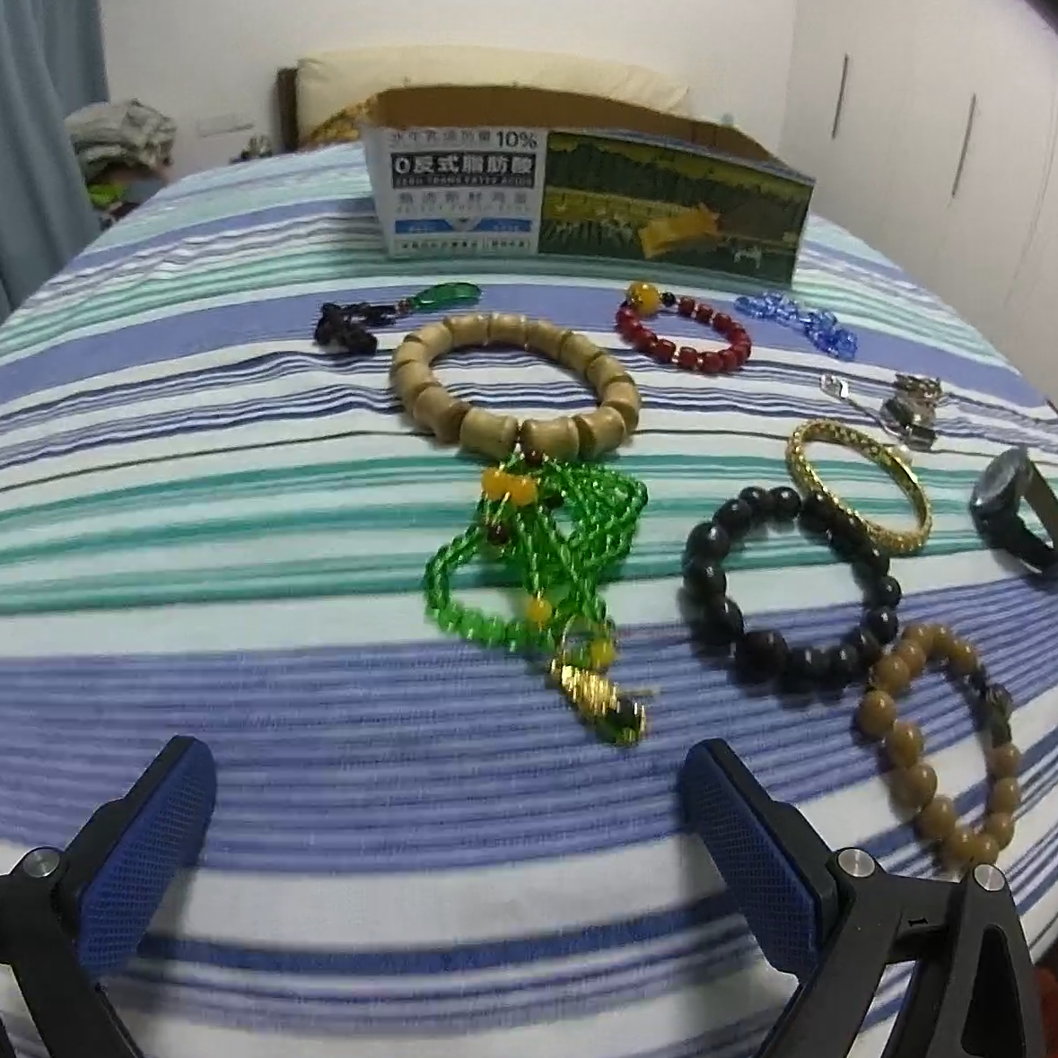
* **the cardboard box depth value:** 0.231 meters.
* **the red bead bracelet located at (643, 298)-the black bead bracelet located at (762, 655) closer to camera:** The black bead bracelet.
